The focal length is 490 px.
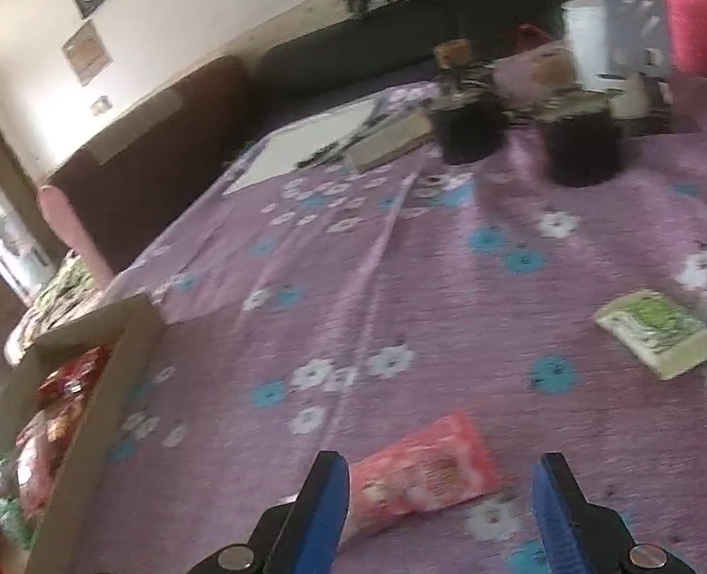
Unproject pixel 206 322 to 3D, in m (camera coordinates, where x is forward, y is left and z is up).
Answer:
(0.394, 0.122, -0.027)

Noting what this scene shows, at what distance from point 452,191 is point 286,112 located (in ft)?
5.31

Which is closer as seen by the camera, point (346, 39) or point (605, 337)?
point (605, 337)

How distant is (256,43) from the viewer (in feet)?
6.12

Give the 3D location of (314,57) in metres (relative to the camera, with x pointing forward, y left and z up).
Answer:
(1.682, 0.170, 0.848)

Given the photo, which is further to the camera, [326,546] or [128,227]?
[128,227]

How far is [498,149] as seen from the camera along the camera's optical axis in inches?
15.72

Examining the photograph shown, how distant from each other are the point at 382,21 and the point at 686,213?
1537 mm

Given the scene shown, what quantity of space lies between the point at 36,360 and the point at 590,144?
22.44 inches

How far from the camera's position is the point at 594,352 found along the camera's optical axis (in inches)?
7.98

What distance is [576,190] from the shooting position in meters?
0.30

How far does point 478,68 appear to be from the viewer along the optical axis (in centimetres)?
43.7

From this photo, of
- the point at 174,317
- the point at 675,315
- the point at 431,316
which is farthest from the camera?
the point at 174,317

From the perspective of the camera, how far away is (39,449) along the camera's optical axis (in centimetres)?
33.0

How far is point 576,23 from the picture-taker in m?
0.34

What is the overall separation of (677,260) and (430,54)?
1407 millimetres

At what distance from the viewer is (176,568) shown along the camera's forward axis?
0.698 ft

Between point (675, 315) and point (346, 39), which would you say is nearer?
point (675, 315)

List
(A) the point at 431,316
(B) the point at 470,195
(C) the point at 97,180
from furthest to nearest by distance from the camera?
1. (C) the point at 97,180
2. (B) the point at 470,195
3. (A) the point at 431,316

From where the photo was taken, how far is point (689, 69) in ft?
1.22

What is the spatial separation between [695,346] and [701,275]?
50 millimetres

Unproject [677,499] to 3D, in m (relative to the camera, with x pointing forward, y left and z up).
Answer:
(0.133, -0.113, -0.074)

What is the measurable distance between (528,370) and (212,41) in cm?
220.0
